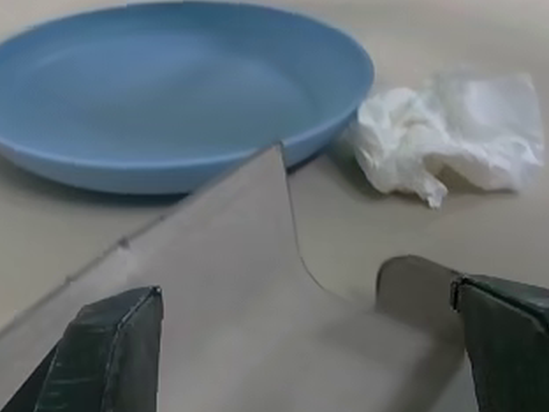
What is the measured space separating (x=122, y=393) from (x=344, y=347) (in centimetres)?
14.2

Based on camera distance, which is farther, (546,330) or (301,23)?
(301,23)

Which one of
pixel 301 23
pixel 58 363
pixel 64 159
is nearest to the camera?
pixel 58 363

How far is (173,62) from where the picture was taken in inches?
15.61

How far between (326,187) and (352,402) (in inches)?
4.90

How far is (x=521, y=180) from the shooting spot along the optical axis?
294mm

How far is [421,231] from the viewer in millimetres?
275

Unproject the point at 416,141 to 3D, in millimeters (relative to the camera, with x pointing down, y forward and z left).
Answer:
(-26, 286, -57)

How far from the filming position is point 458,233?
0.274 metres

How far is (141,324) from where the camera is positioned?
87 mm

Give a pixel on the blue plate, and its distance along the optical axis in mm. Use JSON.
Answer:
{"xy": [171, 87], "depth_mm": 369}

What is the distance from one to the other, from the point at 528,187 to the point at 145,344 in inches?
9.61

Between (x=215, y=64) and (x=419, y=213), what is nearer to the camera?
(x=419, y=213)

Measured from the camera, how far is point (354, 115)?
0.981ft

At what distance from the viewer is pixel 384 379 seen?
0.649ft

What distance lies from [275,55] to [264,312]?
8.60 inches

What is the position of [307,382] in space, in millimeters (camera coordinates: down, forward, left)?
(50, 195, -9)

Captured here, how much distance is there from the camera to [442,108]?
0.997 feet
